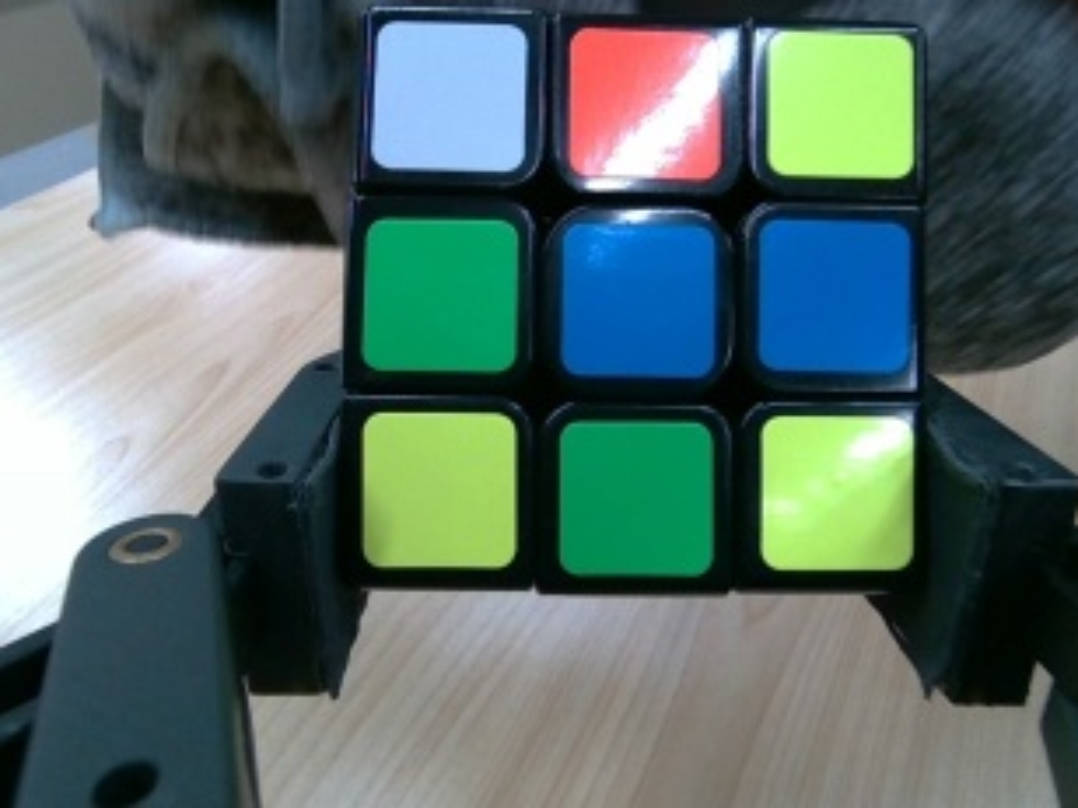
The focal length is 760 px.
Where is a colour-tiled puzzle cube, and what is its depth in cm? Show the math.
Pixel: (635, 369)
Endpoints: (631, 19), (631, 592)
Size in the image = 592 - 19 = 573 px
Real size ~ 6.0 cm
Depth = focal length * real size / size in the image = 760 * 6.0 / 573 = 8.0 cm
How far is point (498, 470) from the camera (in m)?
0.08
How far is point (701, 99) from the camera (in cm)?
8.0
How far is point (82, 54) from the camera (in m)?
1.53
